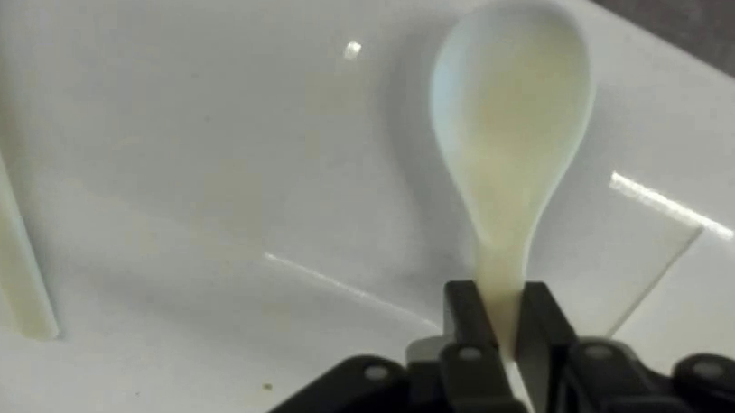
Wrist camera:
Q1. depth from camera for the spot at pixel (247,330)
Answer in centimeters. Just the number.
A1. 19.1

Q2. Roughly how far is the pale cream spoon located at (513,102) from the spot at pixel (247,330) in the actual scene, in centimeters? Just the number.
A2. 9.8

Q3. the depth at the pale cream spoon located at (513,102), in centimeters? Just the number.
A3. 16.0

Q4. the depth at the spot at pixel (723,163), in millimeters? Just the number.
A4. 168

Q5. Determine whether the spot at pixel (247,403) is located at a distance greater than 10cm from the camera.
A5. yes

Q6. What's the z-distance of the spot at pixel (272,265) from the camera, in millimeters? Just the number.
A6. 183

